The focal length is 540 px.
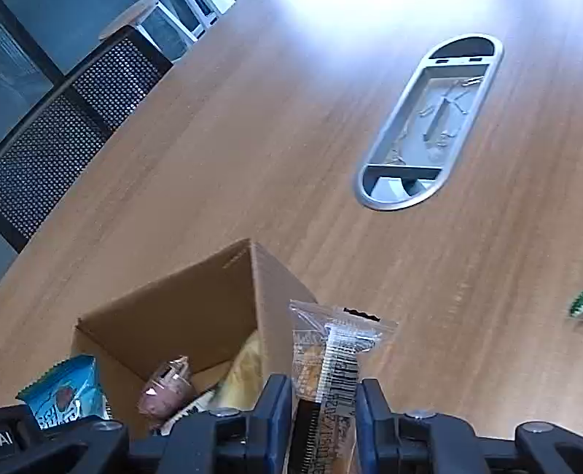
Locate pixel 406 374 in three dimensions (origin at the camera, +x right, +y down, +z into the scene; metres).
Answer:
(0.071, 0.086, 0.329)

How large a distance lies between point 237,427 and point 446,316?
26.5 centimetres

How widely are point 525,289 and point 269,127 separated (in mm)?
372

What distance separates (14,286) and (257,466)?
730 millimetres

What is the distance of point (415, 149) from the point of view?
465 mm

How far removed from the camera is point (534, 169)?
381mm

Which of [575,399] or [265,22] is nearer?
[575,399]

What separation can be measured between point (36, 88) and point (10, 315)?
1608 millimetres

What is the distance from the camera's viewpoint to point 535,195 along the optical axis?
36.5 cm

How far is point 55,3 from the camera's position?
194.5 cm

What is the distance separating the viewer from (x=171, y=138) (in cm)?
72.7

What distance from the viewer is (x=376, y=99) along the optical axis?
0.543 meters

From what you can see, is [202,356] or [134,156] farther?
[134,156]

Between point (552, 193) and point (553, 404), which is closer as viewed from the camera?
point (553, 404)

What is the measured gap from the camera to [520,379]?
0.939 ft

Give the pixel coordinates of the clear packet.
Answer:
[329,397]

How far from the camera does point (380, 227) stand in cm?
42.4

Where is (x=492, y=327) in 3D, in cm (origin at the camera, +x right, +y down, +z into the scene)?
(12.4, 5.6, 31.9)
